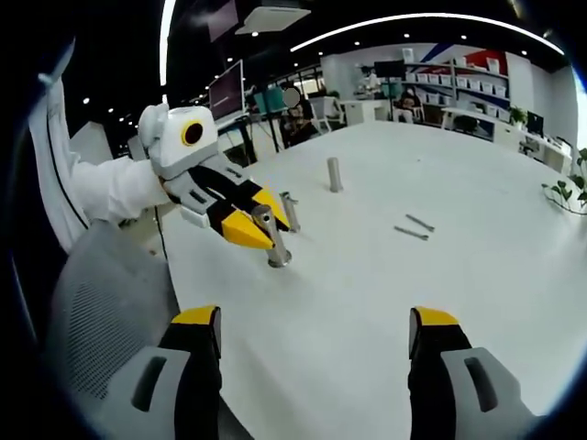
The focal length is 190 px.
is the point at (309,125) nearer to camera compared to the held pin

No.

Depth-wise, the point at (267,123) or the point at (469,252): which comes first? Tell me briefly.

The point at (469,252), by the look of it.

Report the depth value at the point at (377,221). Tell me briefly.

Close to 274mm.

